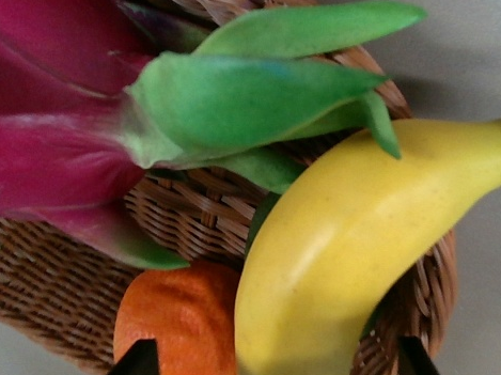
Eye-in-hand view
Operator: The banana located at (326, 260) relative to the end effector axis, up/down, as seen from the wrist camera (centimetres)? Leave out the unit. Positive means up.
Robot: 4.9
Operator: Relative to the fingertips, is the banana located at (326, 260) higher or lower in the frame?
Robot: higher
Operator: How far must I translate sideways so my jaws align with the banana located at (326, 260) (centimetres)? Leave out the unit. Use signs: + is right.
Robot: 1.6
